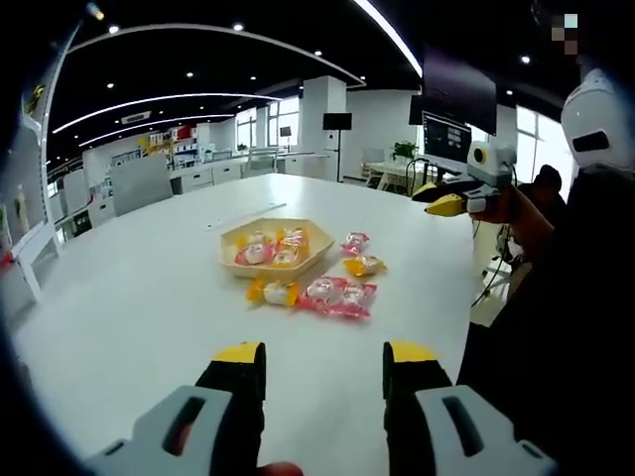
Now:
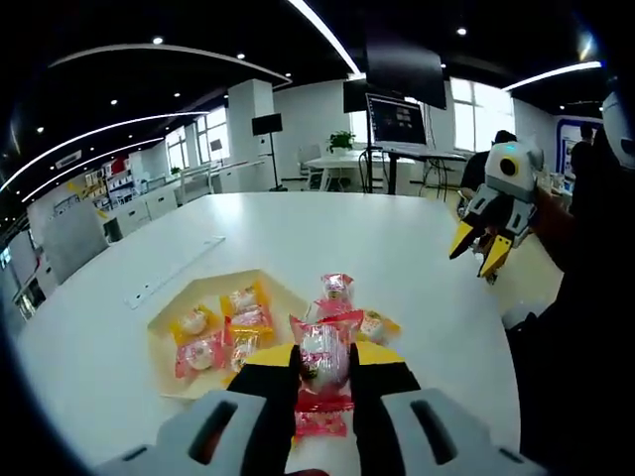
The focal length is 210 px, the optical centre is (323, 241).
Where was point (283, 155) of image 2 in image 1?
[348, 153]
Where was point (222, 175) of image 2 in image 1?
[288, 160]
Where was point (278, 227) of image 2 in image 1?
[328, 204]
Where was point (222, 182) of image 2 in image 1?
[287, 167]
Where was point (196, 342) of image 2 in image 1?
[256, 244]
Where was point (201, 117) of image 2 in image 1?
[275, 103]
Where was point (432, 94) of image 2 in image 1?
[482, 119]
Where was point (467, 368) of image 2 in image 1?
[427, 308]
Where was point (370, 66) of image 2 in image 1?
[425, 88]
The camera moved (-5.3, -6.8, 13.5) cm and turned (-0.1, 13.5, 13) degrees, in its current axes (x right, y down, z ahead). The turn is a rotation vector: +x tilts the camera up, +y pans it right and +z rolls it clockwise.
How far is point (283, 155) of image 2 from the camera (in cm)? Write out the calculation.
Same point in image 1: (348, 153)
Lens distortion: too large to triangulate
Depth by eye ≈ 480.9 cm
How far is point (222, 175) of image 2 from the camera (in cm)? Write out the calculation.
Same point in image 1: (288, 160)
Lens distortion: too large to triangulate
Depth by eye ≈ 259.5 cm
